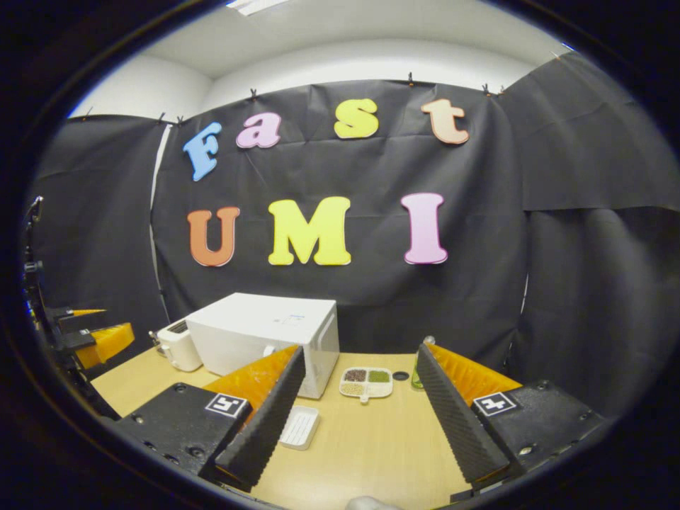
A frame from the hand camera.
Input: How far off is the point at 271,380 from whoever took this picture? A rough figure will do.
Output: 4 in.
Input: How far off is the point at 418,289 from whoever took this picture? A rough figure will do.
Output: 33 in.
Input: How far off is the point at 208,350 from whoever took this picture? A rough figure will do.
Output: 22 in.
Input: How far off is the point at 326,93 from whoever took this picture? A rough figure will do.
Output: 33 in.
